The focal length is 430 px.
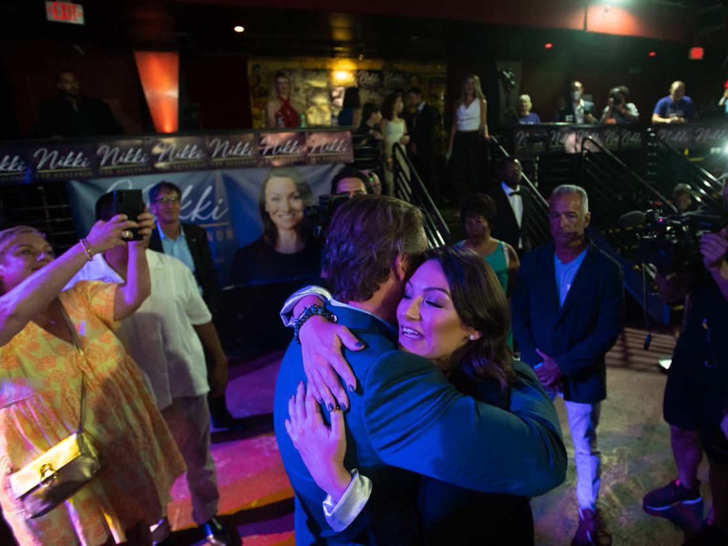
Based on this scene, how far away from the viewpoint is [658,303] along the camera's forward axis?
6.16 meters

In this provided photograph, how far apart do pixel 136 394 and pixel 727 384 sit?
3.20 meters

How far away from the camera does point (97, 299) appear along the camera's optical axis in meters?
2.21

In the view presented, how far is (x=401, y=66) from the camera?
452 inches

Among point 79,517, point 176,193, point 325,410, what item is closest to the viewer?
point 325,410

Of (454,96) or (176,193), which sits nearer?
(176,193)

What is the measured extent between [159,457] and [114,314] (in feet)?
2.61

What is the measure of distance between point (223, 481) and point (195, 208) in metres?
3.47

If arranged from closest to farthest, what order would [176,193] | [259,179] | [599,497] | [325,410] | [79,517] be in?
[325,410] < [79,517] < [599,497] < [176,193] < [259,179]

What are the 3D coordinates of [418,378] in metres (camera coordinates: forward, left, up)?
(0.97, -0.12, -0.24)

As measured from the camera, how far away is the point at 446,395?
95 cm

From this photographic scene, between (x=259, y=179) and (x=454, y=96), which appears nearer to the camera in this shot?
(x=259, y=179)

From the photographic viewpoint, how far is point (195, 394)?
2.79 metres

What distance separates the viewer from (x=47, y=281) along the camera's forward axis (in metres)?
1.70

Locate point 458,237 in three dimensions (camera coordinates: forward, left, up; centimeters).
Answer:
(758, -168, 63)

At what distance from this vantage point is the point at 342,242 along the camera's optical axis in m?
1.28

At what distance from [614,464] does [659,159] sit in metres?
8.05

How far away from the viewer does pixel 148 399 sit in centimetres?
230

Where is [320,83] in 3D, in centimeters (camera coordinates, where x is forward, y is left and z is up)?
(1086, 110, 482)

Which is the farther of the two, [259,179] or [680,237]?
[259,179]

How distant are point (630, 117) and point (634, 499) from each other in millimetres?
9849

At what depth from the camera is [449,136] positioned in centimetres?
1220

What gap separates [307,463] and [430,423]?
1.15 ft
